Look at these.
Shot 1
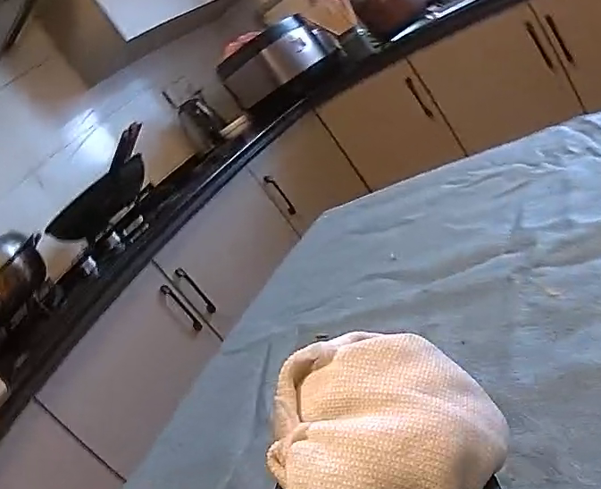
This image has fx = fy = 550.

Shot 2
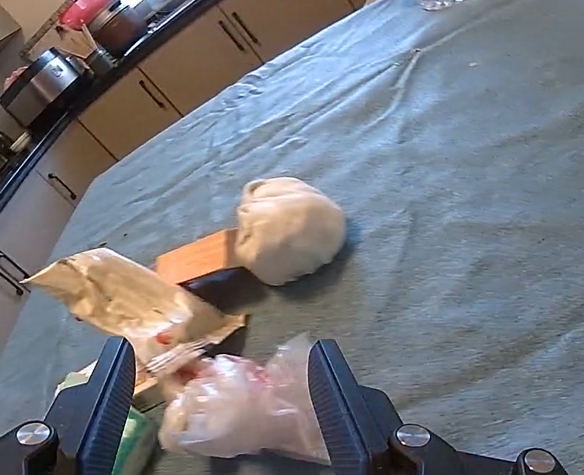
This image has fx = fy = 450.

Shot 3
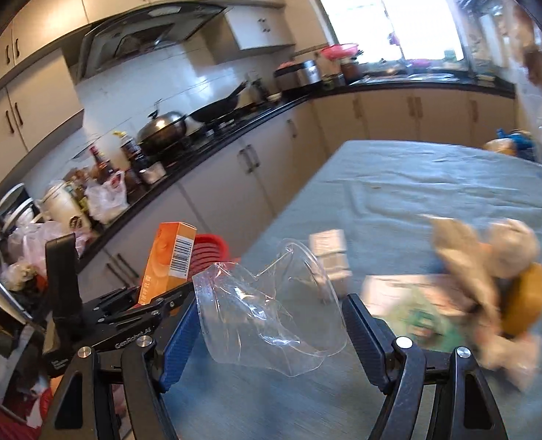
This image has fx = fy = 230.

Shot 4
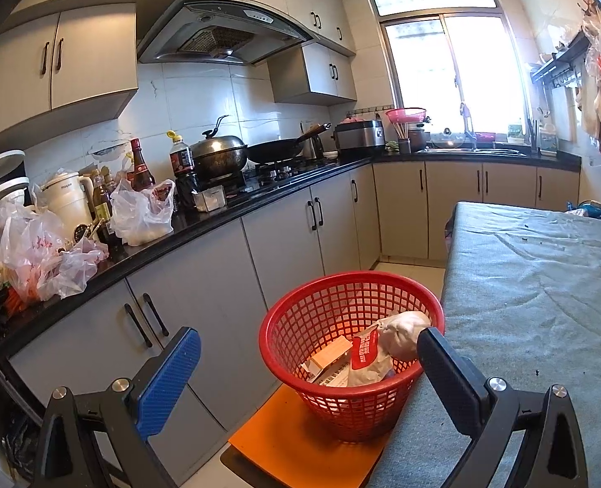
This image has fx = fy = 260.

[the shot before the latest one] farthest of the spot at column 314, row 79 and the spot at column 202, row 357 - The spot at column 314, row 79.
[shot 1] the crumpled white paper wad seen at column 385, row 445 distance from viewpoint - 10 centimetres.
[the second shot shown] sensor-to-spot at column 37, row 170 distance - 128 centimetres.
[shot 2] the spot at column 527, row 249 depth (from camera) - 18 centimetres.
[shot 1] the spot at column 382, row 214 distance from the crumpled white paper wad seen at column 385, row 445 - 43 centimetres.
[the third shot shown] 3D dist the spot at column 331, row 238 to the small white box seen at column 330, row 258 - 3 centimetres.
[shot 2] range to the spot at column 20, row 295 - 106 centimetres.
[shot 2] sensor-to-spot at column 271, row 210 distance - 23 centimetres.
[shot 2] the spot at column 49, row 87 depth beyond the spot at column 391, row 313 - 125 centimetres.
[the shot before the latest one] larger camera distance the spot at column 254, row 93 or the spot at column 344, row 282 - The spot at column 254, row 93.
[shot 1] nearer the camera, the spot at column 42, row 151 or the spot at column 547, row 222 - The spot at column 547, row 222.
